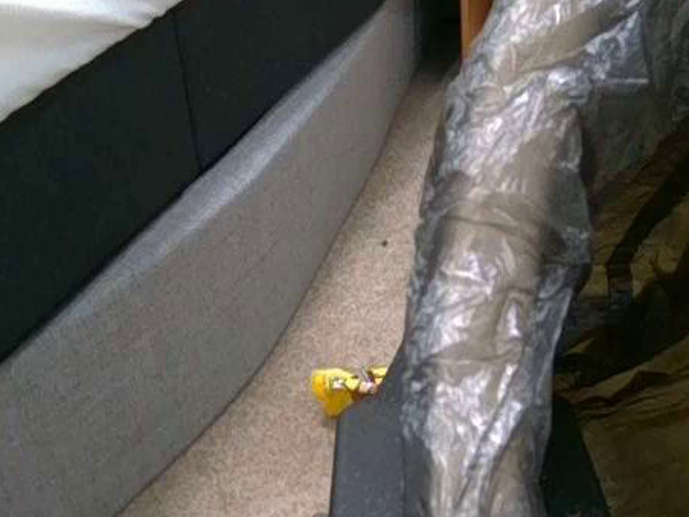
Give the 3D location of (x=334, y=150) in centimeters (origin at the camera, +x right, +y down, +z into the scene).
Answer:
(-1.1, -10.0, 94.4)

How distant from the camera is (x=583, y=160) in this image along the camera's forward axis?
0.129 m

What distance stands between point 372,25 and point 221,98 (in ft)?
1.155

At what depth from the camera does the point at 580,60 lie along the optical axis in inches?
5.24

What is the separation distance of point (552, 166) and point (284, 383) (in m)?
0.701

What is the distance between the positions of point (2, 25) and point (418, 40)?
0.828 m

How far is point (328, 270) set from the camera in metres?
0.943

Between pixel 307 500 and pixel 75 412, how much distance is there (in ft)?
0.694

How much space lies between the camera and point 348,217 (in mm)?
1022

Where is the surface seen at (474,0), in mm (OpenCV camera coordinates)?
(210, -308, 1205)

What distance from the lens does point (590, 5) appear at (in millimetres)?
136

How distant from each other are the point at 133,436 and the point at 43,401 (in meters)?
0.115

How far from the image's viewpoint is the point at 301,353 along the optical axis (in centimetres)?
84.3

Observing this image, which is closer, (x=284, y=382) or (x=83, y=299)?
(x=83, y=299)

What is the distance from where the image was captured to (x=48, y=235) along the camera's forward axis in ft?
1.846

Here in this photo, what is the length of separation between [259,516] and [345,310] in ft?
0.840

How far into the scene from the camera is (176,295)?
68.5 cm

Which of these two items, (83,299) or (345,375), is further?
(345,375)

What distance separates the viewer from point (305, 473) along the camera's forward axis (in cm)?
71.4

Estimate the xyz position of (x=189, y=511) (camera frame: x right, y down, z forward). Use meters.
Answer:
(-0.144, 0.179, 0.696)
